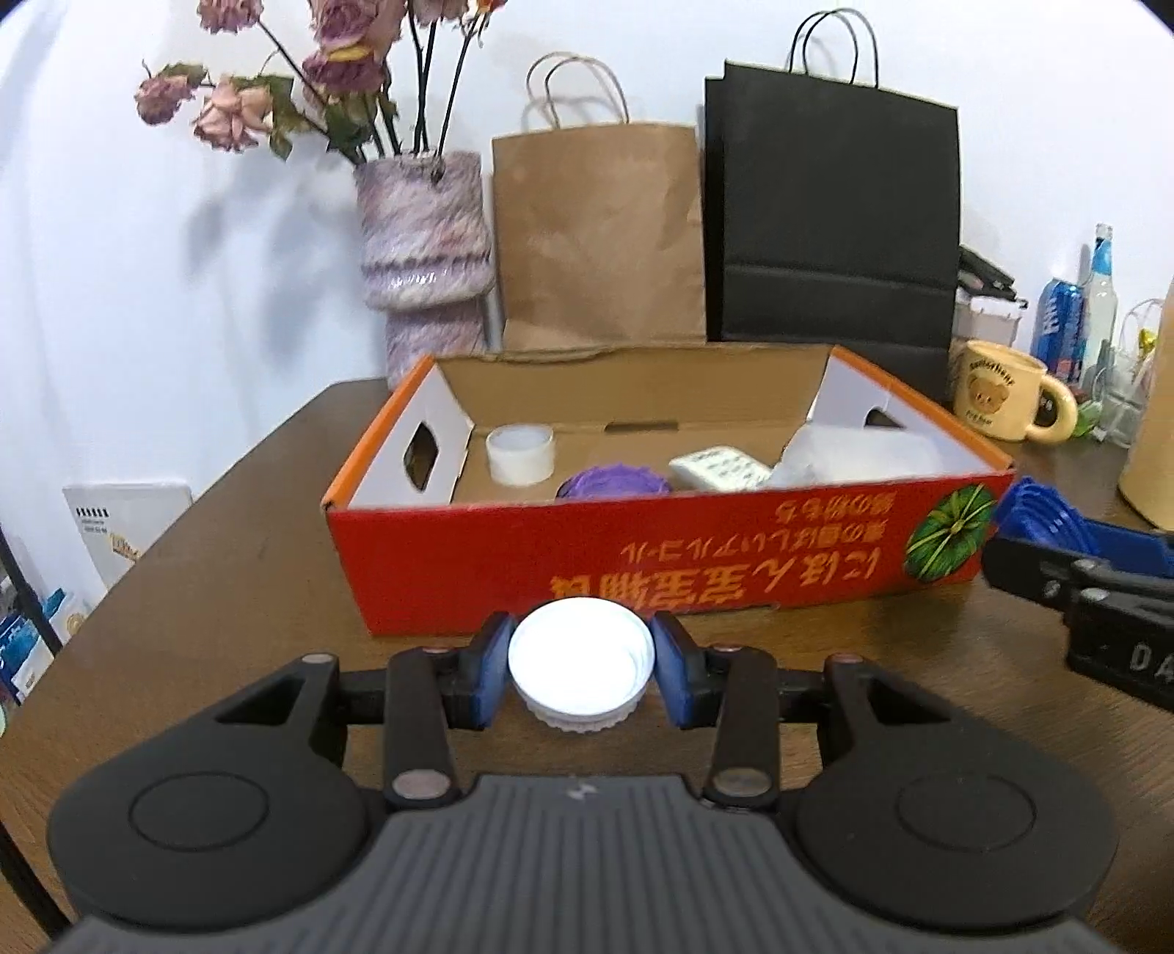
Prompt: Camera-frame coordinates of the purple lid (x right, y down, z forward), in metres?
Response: (0.018, -0.006, 0.306)

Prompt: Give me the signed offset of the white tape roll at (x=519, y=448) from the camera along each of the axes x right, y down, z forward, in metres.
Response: (-0.043, -0.027, 0.362)

